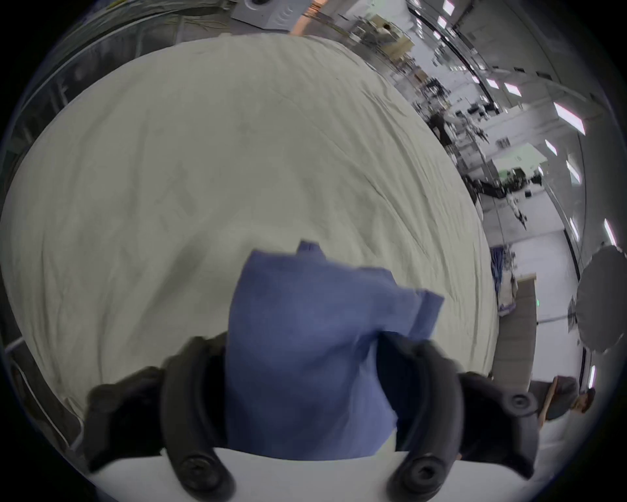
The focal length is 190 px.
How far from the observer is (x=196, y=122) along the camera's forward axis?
11.5 cm

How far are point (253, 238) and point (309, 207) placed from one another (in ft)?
0.192

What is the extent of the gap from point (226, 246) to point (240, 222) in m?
0.021

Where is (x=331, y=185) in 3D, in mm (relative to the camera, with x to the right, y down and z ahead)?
(18, -67, 179)

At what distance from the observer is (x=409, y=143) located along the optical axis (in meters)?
0.352

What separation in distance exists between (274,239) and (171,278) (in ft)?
0.253

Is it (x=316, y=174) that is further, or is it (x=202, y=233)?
(x=316, y=174)

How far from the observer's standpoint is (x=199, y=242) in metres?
0.104

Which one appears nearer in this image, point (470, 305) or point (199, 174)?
point (199, 174)

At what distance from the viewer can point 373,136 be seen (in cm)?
26.1

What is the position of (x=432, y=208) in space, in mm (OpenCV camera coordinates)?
(245, -88, 324)

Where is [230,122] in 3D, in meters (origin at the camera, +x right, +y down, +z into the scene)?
(-0.077, -0.120, 0.133)

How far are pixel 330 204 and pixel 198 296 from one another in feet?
0.444

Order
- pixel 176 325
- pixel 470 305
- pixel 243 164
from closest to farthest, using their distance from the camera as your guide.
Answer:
pixel 176 325
pixel 243 164
pixel 470 305

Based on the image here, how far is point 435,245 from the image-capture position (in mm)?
292

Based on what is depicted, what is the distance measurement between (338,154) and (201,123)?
0.150 m

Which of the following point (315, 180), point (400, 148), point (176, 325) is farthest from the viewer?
point (400, 148)

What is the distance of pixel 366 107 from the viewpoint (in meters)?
0.287

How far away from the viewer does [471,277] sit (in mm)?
427

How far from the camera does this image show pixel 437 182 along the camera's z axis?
396mm

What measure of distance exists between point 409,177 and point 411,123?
32.6 centimetres

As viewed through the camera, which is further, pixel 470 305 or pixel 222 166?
pixel 470 305

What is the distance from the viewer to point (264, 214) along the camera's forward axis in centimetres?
13.5
